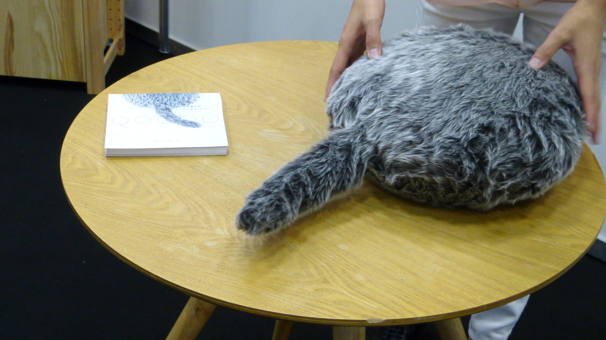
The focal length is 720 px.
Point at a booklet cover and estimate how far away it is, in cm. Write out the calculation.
Pixel: (165, 125)
Edges: (107, 125), (224, 125)
Apparent span = 224 - 107 = 117 px
Real span ≈ 17.0 cm
Distance from the camera = focal length * real span / apparent span = 720 * 17.0 / 117 = 104.6 cm
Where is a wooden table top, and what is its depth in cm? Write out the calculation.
Pixel: (329, 241)
Edges: (65, 150), (568, 267)
Apparent span = sqrt((568 - 65)^2 + (267 - 150)^2) = 516 px
Real span ≈ 64.3 cm
Distance from the camera = focal length * real span / apparent span = 720 * 64.3 / 516 = 89.7 cm
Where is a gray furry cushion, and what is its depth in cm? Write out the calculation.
Pixel: (436, 130)
Edges: (247, 196), (577, 92)
Apparent span = sqrt((577 - 247)^2 + (196 - 92)^2) = 346 px
Real span ≈ 42.7 cm
Distance from the camera = focal length * real span / apparent span = 720 * 42.7 / 346 = 88.9 cm
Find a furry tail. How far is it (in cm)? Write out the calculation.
Pixel: (308, 182)
Edges: (239, 228), (367, 141)
Apparent span = sqrt((367 - 239)^2 + (228 - 141)^2) = 155 px
Real span ≈ 18.6 cm
Distance from the camera = focal length * real span / apparent span = 720 * 18.6 / 155 = 86.4 cm
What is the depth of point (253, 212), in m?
0.82
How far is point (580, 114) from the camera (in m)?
0.93
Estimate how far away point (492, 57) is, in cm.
94.9
